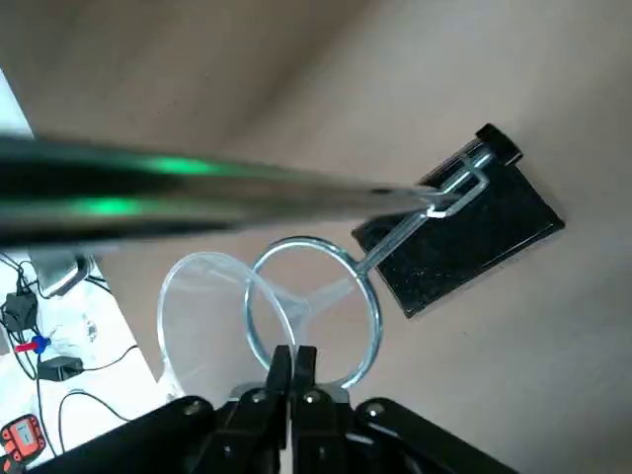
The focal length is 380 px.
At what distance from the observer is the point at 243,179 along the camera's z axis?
0.09m

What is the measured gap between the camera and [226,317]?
16.5 cm

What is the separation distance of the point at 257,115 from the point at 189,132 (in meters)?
0.14

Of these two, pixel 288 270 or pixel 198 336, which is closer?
pixel 198 336

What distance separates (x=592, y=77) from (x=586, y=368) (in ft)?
1.02

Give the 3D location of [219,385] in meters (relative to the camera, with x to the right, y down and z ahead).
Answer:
(-0.042, 0.061, 0.162)

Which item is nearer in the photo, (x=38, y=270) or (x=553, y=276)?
(x=553, y=276)

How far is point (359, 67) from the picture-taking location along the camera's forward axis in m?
0.50

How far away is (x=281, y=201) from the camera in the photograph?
0.10 m

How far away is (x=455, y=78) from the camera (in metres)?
0.45

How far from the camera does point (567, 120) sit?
1.332 ft

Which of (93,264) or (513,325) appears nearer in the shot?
(513,325)

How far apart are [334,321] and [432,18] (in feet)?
1.34

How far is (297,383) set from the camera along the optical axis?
12.1 centimetres

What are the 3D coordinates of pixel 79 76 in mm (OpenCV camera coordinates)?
(-474, -331, 756)

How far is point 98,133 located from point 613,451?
3.050ft

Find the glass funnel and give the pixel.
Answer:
(222, 322)

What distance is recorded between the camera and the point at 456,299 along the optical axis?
18.59 inches
